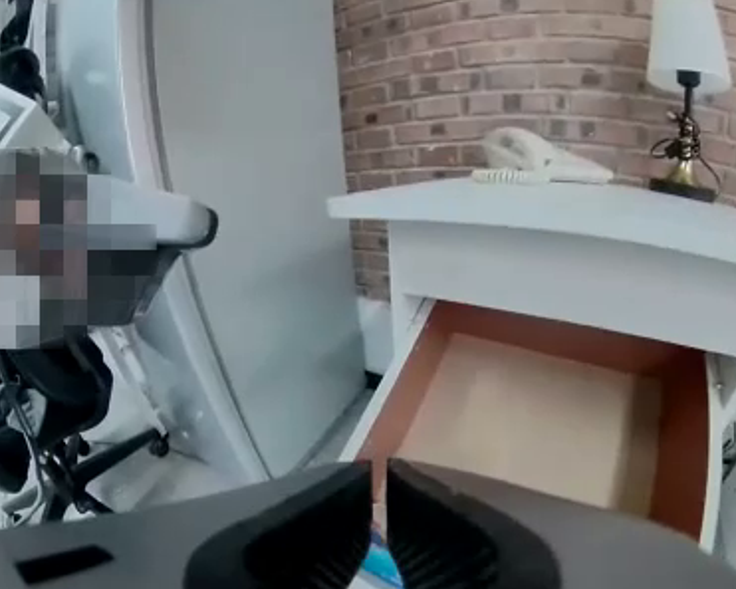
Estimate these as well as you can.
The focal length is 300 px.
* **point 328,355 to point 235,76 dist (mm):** 698
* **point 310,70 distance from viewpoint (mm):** 608
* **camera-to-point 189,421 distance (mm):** 661
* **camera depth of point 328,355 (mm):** 839
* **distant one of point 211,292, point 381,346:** point 381,346
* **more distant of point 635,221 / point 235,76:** point 235,76
